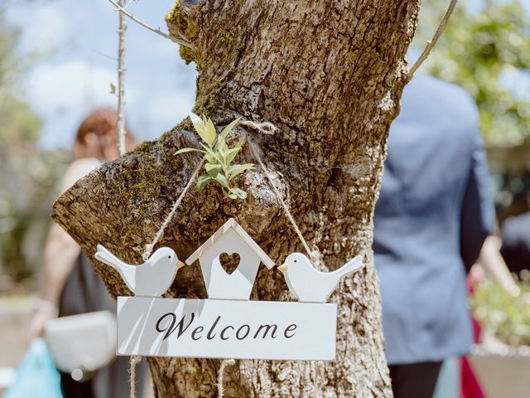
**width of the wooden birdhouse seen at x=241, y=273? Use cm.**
8.4cm

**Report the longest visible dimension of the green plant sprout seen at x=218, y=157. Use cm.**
9.0cm

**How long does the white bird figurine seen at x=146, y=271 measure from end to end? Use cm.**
7.8cm

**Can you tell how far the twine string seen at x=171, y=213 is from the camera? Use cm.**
105.1cm

